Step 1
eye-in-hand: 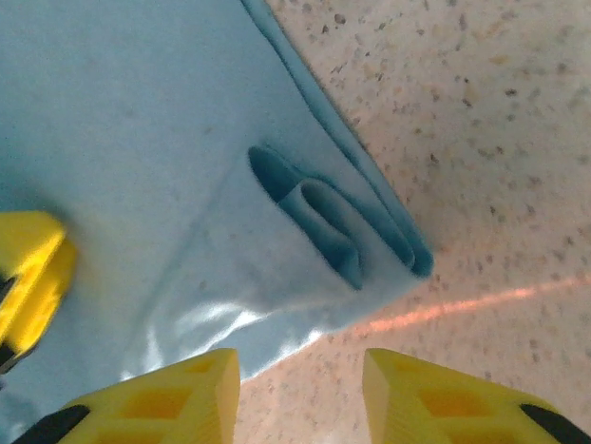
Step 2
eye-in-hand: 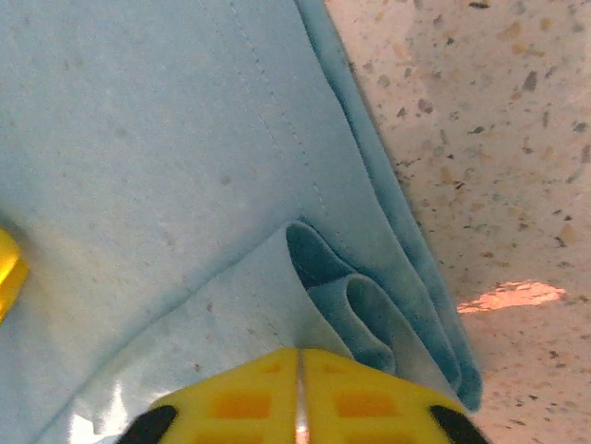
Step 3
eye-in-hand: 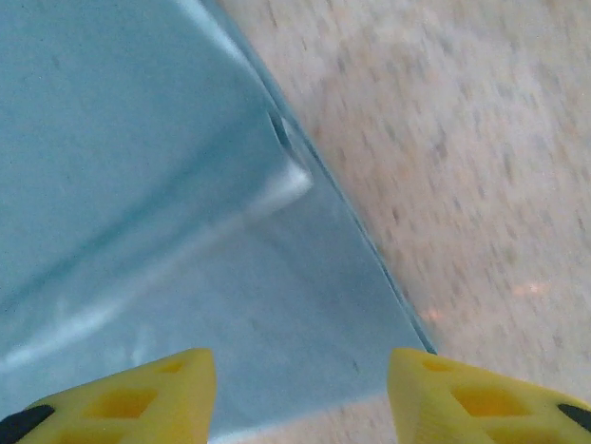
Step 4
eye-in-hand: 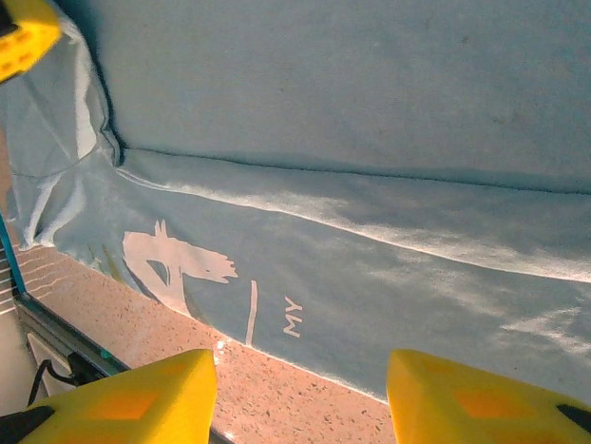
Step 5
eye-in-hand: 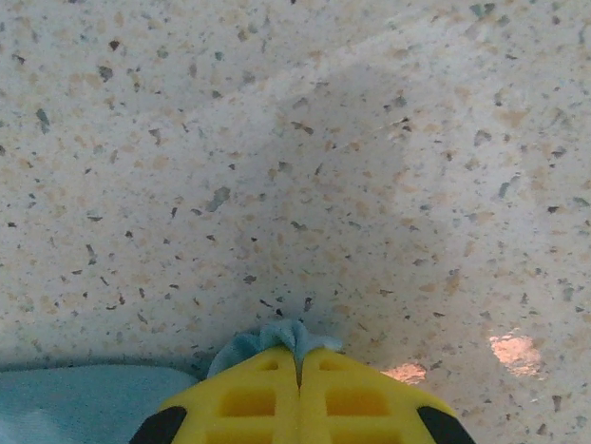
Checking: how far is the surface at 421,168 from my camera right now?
82 millimeters

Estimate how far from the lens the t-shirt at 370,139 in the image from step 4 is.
164 millimeters

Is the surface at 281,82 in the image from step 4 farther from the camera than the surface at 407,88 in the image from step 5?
Yep

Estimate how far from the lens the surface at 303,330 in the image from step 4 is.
227 millimeters

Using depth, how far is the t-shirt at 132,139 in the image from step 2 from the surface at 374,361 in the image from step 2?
94 millimeters

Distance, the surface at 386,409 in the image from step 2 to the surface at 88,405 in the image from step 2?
151 millimeters

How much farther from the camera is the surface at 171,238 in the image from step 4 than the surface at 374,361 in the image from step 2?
193 millimeters

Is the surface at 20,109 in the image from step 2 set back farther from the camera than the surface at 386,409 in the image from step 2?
Yep

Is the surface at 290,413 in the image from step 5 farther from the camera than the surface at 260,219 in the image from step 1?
Nope

